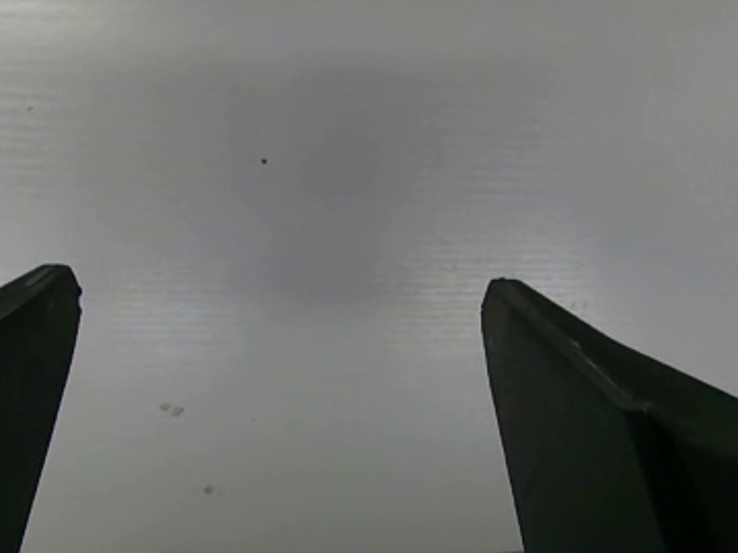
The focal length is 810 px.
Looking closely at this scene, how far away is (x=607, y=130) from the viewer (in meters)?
0.317

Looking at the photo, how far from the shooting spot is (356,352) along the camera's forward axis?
12.78 inches

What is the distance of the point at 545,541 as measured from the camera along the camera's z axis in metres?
0.115

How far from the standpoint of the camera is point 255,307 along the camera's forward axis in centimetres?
30.7

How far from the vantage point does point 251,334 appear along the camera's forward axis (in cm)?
31.1

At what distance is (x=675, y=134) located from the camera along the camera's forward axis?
0.325m

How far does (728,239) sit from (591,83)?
0.097 m

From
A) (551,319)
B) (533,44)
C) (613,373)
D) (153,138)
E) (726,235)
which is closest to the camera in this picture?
(613,373)

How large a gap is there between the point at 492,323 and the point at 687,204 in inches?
8.85

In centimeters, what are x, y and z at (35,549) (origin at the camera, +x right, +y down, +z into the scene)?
(-13.2, 10.8, 32.1)

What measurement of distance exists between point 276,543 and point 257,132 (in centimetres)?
17.5

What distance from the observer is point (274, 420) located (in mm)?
326

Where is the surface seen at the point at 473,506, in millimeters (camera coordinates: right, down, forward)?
(45, 99, 366)

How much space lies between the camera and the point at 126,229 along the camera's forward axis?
28.4cm

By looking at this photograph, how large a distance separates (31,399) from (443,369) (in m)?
0.227

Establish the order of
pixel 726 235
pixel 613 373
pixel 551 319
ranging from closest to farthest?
pixel 613 373 < pixel 551 319 < pixel 726 235

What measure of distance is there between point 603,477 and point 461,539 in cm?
29.3

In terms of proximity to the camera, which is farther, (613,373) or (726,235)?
(726,235)

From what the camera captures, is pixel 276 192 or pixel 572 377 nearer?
pixel 572 377

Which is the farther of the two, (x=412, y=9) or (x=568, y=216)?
(x=568, y=216)

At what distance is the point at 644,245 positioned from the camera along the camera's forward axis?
340 millimetres

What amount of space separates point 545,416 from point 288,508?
0.816 ft

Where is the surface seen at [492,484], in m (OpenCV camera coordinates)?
(0.053, 0.089, 0.364)
